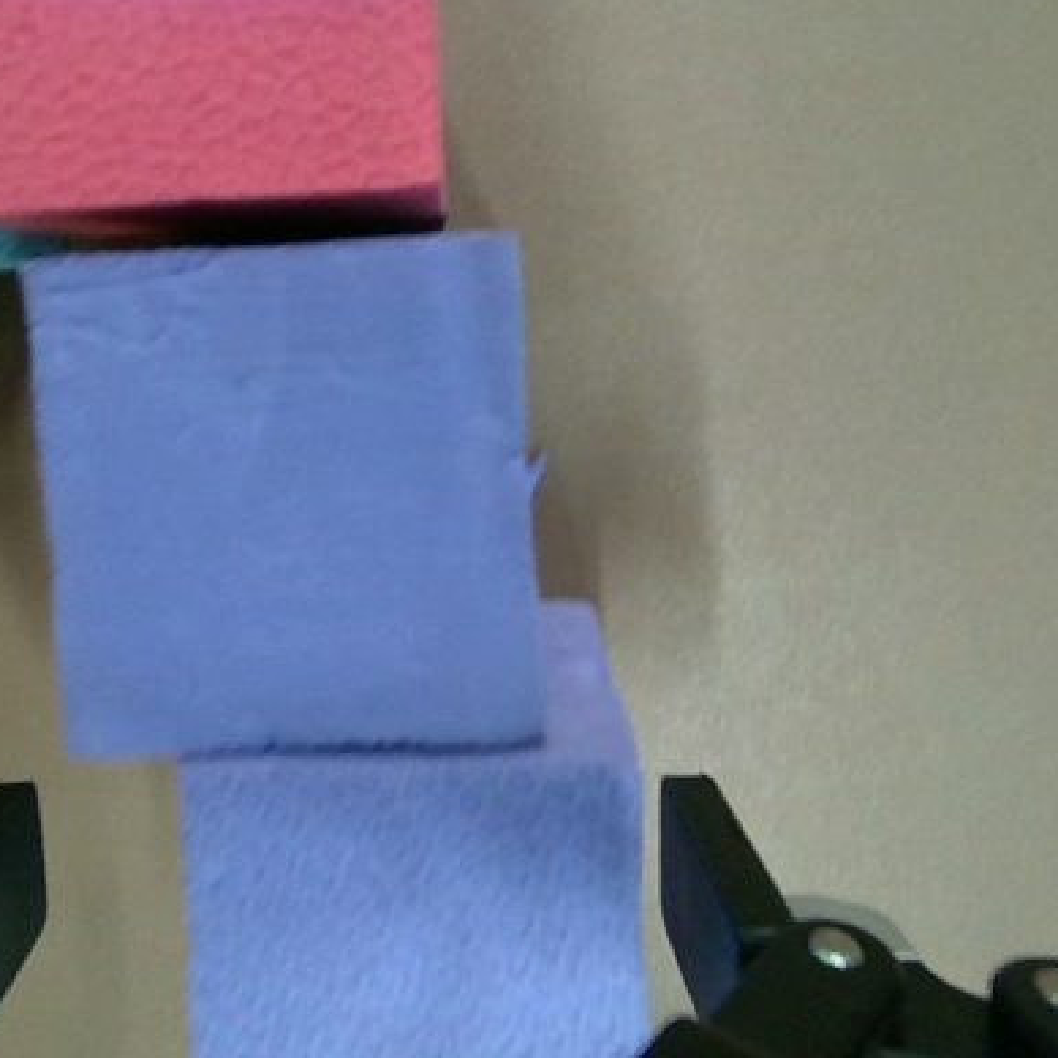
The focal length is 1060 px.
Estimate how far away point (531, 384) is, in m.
0.179
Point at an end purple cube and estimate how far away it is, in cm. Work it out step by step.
Pixel: (420, 896)
Edge pixels: (183, 848), (640, 830)
Size in the image = sqrt((640 - 183)^2 + (848 - 830)^2) = 457 px
Physical size ≈ 5.4 cm
Distance from the camera = focal length * physical size / size in the image = 1060 * 5.4 / 457 = 12.5 cm
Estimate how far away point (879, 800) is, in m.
0.185
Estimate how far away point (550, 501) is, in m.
0.181
